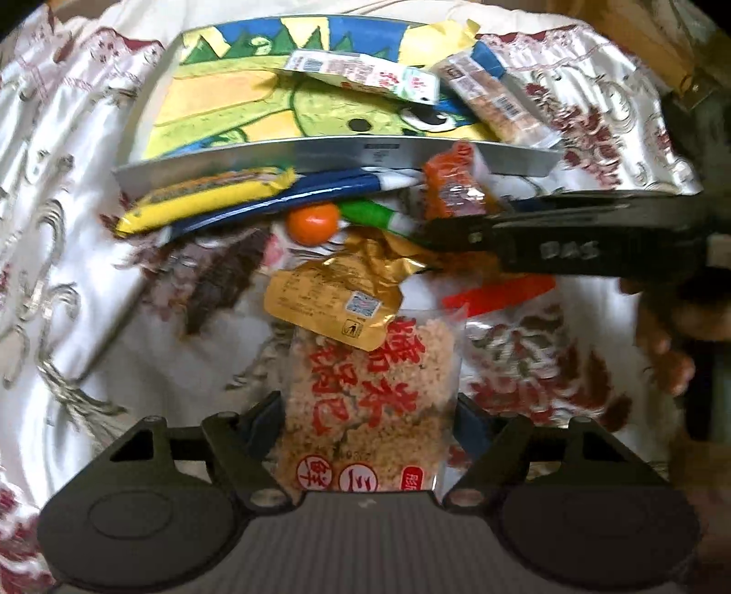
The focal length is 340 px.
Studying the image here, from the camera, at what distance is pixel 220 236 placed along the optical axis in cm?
19.1

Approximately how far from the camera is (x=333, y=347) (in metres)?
0.138

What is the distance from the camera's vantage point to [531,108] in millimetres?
253

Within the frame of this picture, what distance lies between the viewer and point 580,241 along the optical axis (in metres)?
0.098

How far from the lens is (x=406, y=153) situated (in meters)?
0.210

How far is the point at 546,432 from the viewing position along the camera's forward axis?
0.086 meters

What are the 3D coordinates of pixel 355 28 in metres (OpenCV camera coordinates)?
(-0.014, -0.335, 0.285)

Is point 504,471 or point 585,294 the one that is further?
point 585,294

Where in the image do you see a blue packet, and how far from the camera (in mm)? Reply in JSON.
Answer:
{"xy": [297, 196], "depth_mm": 180}

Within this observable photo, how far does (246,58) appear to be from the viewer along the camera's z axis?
26.1 centimetres

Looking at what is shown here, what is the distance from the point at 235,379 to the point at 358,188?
12.7cm

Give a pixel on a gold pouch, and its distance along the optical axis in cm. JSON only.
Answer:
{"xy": [329, 297], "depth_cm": 14.4}

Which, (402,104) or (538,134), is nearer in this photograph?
(538,134)

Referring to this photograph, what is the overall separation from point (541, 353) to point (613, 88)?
424mm

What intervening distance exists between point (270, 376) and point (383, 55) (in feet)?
1.161

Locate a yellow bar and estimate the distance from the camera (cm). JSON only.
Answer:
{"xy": [200, 201], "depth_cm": 15.7}

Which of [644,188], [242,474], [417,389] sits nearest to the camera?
[242,474]

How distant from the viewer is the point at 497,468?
2.73 inches

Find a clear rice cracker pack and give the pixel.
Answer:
(375,379)

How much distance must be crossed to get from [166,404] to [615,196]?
264 millimetres

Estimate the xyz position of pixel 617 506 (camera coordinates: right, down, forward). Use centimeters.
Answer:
(4.9, 3.7, 4.5)

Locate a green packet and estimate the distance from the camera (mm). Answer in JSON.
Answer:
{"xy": [370, 212], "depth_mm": 212}
